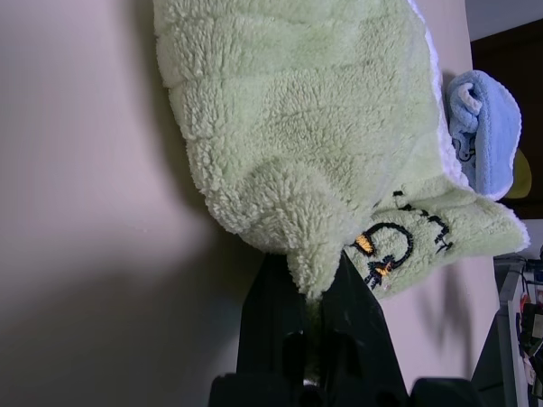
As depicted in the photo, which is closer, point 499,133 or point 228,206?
point 228,206

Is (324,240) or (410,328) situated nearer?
(324,240)

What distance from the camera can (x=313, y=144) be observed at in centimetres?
10.2

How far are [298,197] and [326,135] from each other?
2.3 centimetres

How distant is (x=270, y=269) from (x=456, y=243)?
0.265 feet

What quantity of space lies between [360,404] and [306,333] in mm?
23

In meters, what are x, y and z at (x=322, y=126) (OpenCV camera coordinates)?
(0.015, -0.022, 0.103)

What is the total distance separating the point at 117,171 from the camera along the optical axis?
95mm

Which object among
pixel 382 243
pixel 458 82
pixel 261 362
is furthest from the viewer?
pixel 458 82

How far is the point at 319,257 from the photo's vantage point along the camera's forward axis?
0.09m

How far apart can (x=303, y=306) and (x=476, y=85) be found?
15.07 inches

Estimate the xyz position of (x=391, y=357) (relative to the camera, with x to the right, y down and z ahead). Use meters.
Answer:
(0.024, 0.032, 0.072)

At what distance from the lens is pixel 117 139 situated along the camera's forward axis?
96 millimetres

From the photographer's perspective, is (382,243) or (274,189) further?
(382,243)

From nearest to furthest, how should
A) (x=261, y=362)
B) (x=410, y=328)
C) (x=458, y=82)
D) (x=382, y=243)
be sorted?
(x=261, y=362), (x=382, y=243), (x=410, y=328), (x=458, y=82)

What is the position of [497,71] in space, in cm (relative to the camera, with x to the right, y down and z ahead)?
(72.9, -42.5, 115.6)

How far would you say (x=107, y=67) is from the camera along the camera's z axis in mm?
95

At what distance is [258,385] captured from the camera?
2.34 inches

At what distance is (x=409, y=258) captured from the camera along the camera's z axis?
0.13 meters

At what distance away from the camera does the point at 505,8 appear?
1.10 m

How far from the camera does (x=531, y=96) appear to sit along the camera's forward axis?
1.10m

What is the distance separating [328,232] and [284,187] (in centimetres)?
1.6

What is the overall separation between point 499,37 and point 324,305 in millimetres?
1409
